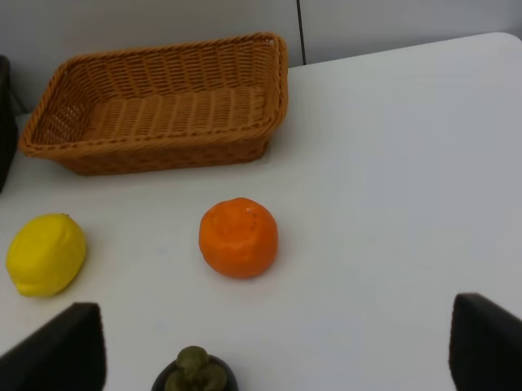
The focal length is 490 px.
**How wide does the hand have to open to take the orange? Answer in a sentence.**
The physical width of the orange comes out to 7.0 cm.

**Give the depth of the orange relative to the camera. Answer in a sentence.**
The distance between the lens and the orange is 41.6 cm.

